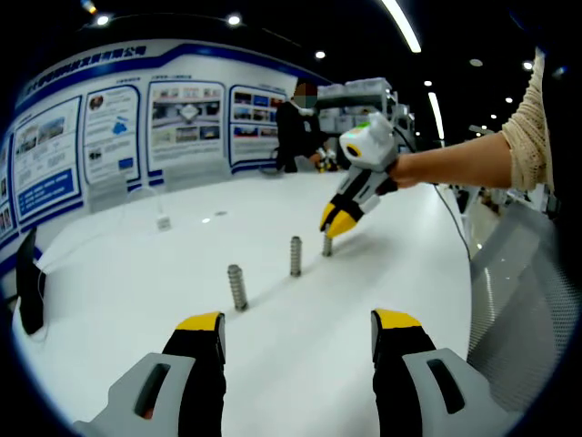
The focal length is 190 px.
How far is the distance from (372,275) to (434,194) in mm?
972

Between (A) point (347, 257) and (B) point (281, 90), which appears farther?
(B) point (281, 90)

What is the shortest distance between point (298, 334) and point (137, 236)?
0.45 m

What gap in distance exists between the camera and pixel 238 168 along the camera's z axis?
2324 millimetres

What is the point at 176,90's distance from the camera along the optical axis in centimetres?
143.3

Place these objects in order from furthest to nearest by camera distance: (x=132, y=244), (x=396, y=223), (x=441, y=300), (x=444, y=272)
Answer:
(x=396, y=223) > (x=132, y=244) > (x=444, y=272) > (x=441, y=300)

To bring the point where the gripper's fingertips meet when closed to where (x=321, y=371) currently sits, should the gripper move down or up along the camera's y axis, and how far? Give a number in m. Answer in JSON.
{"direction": "down", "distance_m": 0.069}

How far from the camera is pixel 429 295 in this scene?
20.4cm

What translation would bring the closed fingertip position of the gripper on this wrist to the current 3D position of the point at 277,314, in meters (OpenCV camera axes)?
(-0.022, 0.042, 0.081)

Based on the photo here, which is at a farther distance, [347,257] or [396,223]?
[396,223]

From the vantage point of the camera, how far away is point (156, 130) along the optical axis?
1455 mm

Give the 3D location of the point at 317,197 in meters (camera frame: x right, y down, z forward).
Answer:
(0.089, -0.098, 0.716)

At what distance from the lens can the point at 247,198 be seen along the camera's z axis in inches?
26.96

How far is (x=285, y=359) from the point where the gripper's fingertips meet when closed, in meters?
0.07

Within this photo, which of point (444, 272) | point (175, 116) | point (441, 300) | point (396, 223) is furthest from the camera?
point (175, 116)

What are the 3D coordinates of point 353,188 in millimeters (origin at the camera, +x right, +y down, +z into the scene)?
(97, -56, 305)

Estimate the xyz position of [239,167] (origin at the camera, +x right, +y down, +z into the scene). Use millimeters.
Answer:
(-693, -714, 2323)

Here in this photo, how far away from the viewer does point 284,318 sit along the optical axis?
0.19 m

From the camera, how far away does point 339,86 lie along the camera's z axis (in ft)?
7.49

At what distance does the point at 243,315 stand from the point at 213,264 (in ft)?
0.40

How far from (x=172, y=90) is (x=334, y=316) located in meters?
2.36

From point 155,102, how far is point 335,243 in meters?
2.21

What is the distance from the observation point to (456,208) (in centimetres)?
64.5

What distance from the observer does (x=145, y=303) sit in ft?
0.60

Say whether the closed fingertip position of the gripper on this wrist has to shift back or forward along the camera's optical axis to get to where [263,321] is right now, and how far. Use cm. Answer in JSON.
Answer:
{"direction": "forward", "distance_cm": 7.0}

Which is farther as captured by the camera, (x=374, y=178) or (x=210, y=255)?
(x=210, y=255)

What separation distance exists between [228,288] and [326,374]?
0.16 meters
